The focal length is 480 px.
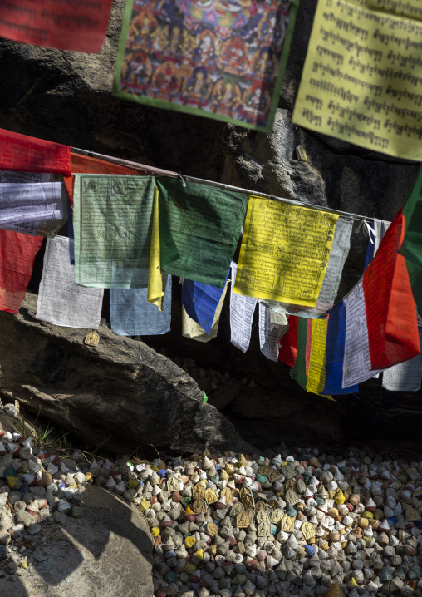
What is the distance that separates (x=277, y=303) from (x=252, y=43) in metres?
1.54

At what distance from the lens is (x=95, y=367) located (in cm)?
421

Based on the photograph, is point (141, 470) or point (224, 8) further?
point (141, 470)

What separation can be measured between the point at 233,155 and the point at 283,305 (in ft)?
5.15

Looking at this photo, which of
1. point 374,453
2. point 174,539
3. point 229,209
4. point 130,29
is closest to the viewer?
point 130,29

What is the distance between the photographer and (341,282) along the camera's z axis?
14.8ft

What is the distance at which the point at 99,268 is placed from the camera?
8.67 feet

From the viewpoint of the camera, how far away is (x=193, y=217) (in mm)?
2619

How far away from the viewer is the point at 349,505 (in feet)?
15.0

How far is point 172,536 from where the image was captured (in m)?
3.87

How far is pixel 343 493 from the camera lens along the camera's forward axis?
15.4ft

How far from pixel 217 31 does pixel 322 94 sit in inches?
15.6

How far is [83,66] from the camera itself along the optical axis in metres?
4.10

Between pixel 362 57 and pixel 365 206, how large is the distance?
2.74 metres

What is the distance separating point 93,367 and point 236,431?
1945mm

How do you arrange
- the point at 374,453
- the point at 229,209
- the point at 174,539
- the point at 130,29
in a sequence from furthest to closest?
the point at 374,453, the point at 174,539, the point at 229,209, the point at 130,29

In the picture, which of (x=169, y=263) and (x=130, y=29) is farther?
(x=169, y=263)

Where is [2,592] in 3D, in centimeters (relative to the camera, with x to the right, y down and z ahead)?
(-120, 169, 279)

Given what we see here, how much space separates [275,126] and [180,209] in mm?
1551

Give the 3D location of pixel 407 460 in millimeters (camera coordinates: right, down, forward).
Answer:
(2312, 1902, 5699)

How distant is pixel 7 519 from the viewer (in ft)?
10.5

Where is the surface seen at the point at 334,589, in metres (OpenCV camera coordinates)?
(0.97, 2.28, 3.80)
